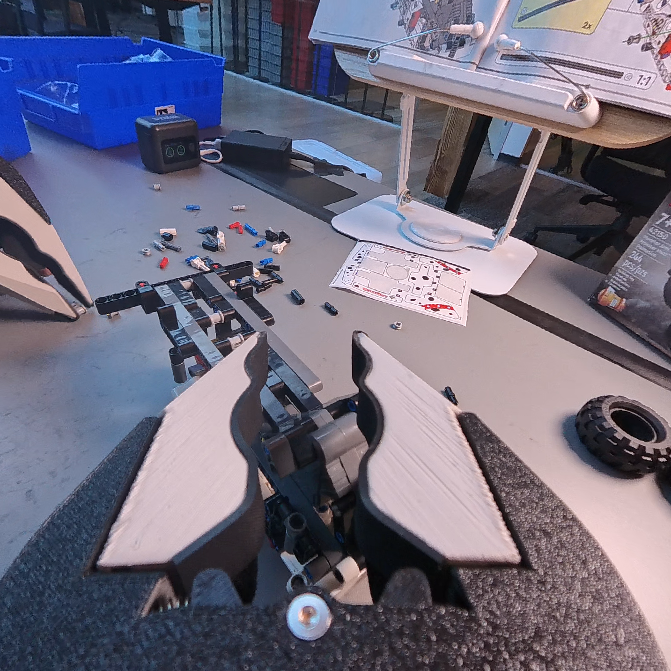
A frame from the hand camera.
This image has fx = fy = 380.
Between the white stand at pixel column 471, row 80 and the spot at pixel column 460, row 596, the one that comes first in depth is the spot at pixel column 460, row 596.
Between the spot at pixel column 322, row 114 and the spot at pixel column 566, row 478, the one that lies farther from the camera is the spot at pixel column 322, row 114.
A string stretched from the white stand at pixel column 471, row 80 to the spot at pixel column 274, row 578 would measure 40.1 centimetres.
